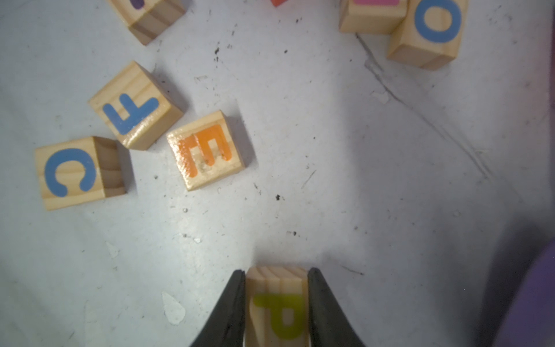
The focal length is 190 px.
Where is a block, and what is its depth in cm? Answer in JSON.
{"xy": [136, 107], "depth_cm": 9.7}
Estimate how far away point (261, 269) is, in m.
0.09
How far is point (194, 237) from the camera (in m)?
0.11
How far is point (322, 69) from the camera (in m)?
0.11
